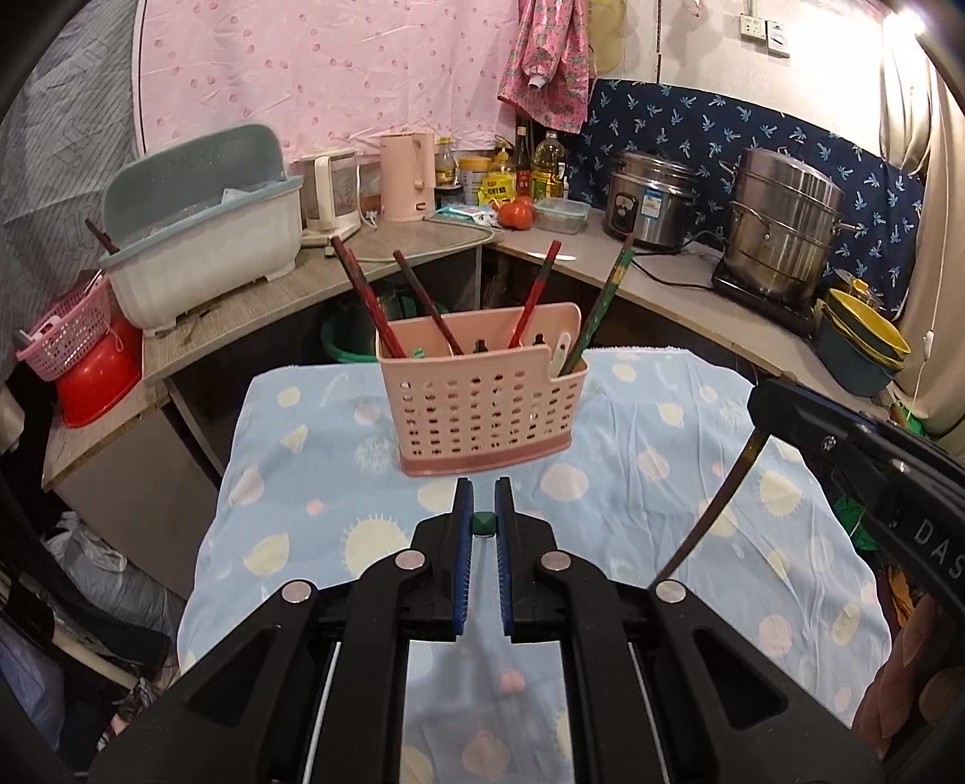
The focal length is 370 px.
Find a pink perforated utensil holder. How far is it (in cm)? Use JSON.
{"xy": [490, 409], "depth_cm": 32.9}
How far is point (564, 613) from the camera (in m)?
0.07
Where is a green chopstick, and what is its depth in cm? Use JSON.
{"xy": [601, 306], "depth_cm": 33.5}
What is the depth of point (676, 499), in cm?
33.9
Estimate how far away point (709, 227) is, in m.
0.97
